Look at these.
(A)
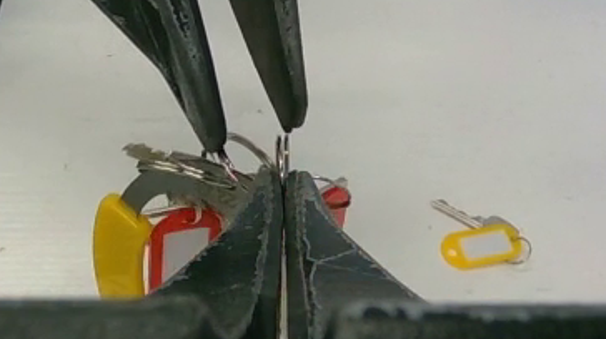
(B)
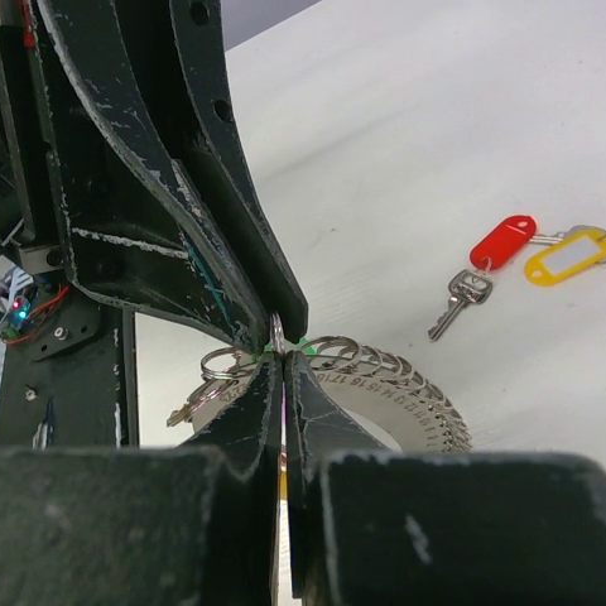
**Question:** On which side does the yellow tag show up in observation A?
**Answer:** right

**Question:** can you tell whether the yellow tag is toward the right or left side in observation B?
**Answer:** right

